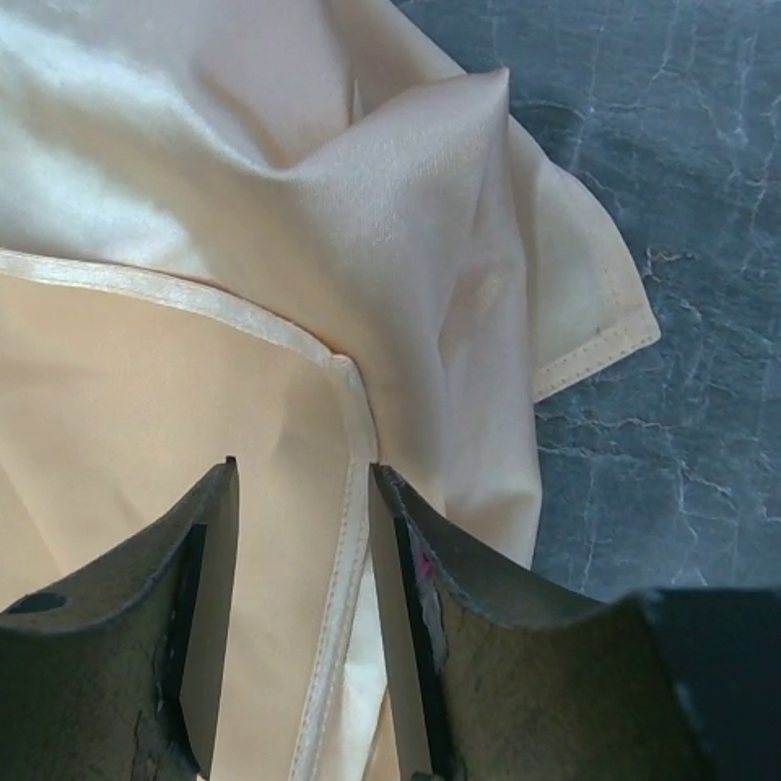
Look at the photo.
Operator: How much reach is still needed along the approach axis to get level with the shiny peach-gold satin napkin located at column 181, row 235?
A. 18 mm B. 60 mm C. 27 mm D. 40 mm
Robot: B.
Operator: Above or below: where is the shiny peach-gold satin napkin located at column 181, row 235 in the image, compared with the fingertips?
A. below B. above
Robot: B.
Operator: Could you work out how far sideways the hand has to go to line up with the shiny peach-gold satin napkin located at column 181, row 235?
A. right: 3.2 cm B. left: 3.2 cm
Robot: B.
